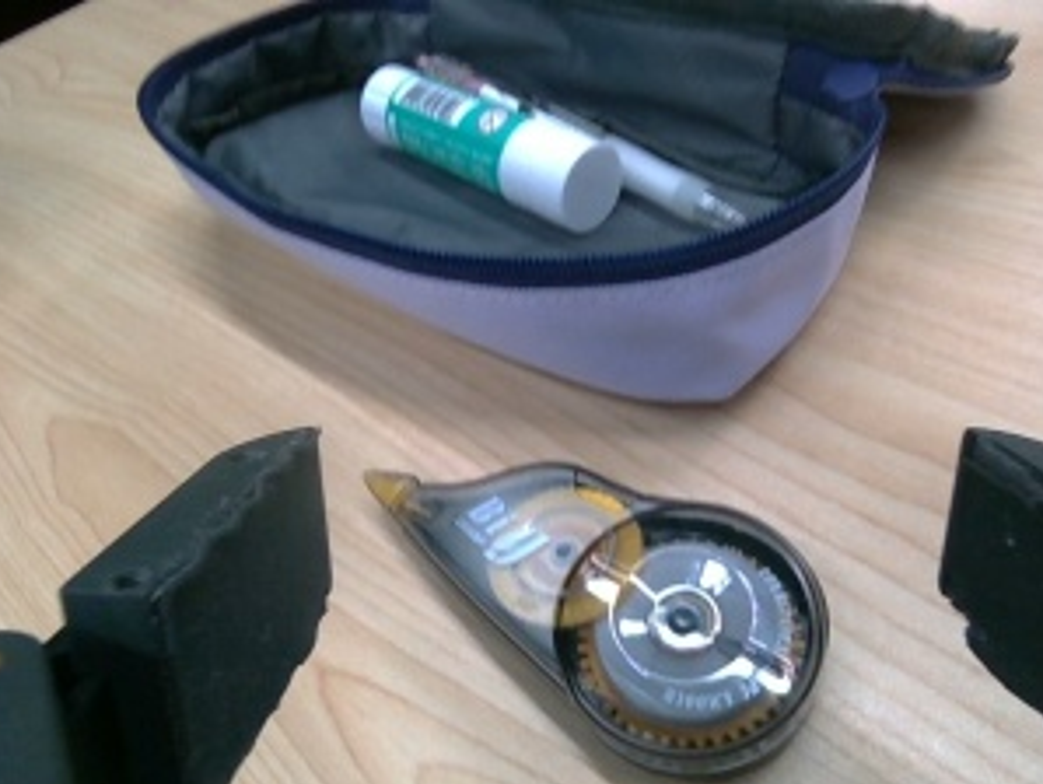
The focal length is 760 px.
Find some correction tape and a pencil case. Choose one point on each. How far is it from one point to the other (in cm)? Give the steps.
Correction tape: pixel (649, 593), depth ≈ 14.0 cm
Pencil case: pixel (649, 306), depth ≈ 15.3 cm
Gap across the image ≈ 5.5 cm
Depth gap = 15.3 − 14.0 = 1.3 cm
Distance = √(gap across the image² + depth gap²) = √(5.5² + 1.3²) = 5.7 cm
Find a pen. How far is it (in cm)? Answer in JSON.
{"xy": [659, 180], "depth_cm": 21.6}
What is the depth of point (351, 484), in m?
0.186
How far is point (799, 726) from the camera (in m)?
0.133
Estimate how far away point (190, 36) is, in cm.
38.7
